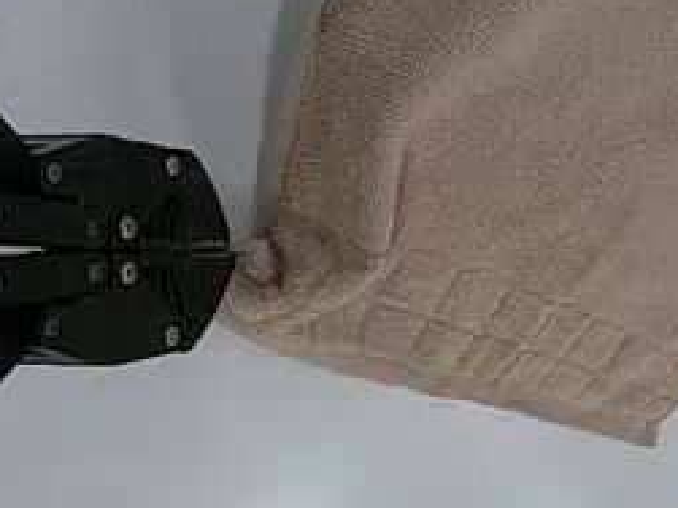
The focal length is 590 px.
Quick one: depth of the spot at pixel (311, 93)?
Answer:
0.200 m
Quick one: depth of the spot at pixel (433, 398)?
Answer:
0.303 m
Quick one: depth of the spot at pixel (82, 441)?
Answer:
0.271 m
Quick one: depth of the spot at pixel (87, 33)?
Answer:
0.180 m
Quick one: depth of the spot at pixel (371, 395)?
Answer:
0.292 m
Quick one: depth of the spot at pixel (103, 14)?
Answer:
0.178 m
